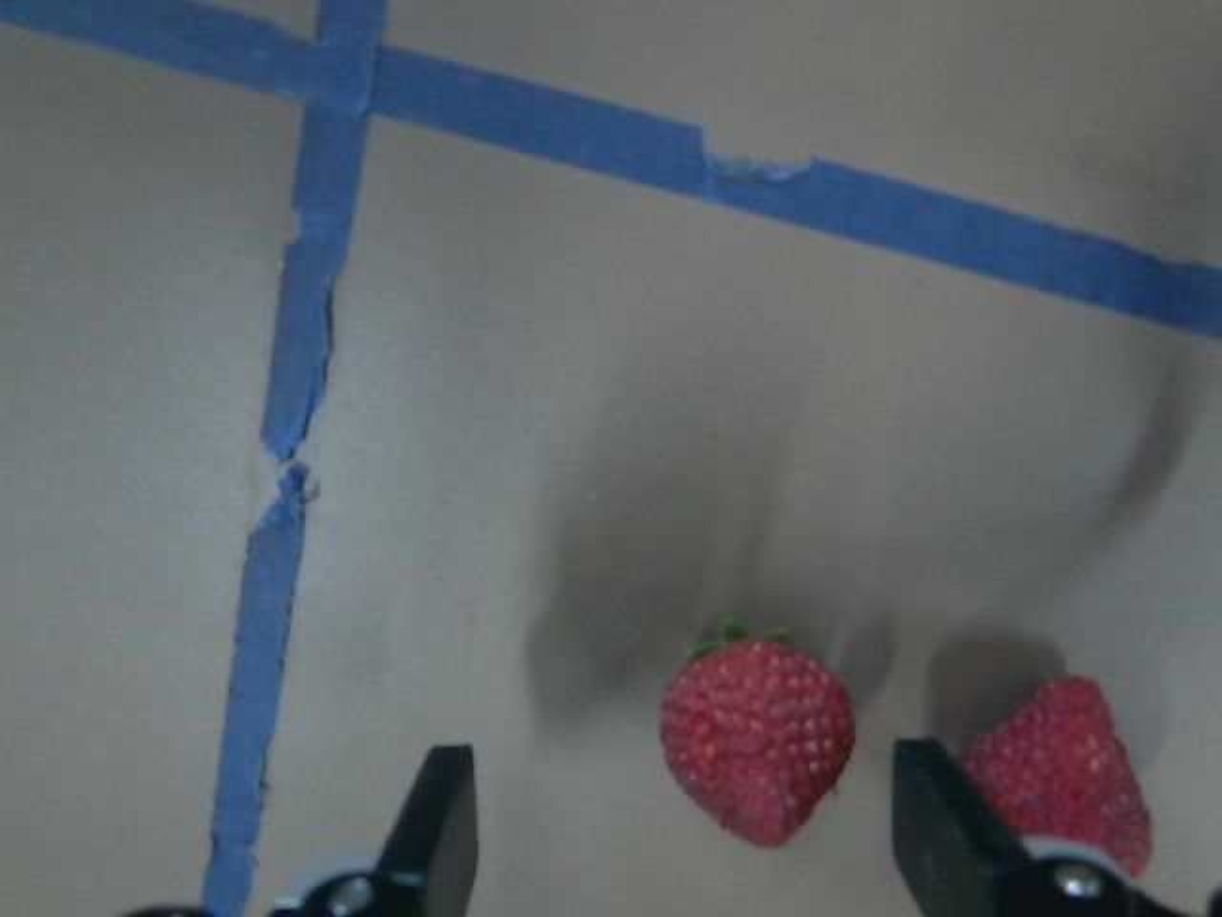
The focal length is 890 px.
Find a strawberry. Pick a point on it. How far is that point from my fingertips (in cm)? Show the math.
Where the fingertips would meet: at (681, 780), depth ≈ 16.0 cm
Strawberry: at (757, 721), depth ≈ 13.5 cm
Ahead = object depth − fingertip depth = 13.5 − 16.0 = -2.5 cm
Right of the fingertips ≈ 0.9 cm
Down from the fingertips ≈ -1.8 cm
Distance = √(ahead² + right² + down²) = √((-2.5)² + 0.9² + (-1.8)²) = 3.2 cm
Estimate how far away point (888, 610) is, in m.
0.15
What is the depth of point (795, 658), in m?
0.14
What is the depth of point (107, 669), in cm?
16.7
